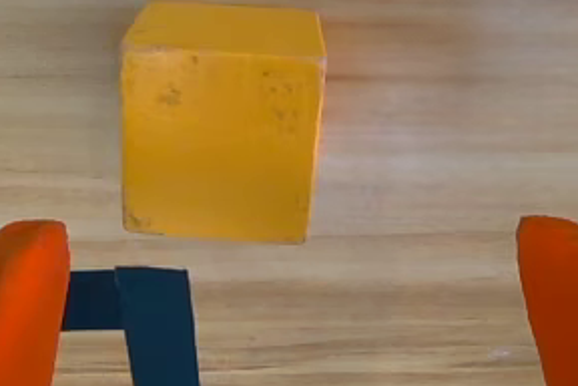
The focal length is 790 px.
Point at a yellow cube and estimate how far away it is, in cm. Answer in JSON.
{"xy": [219, 83], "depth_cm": 14.9}
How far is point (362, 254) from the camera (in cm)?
20.9
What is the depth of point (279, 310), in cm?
21.9
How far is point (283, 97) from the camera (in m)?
0.150
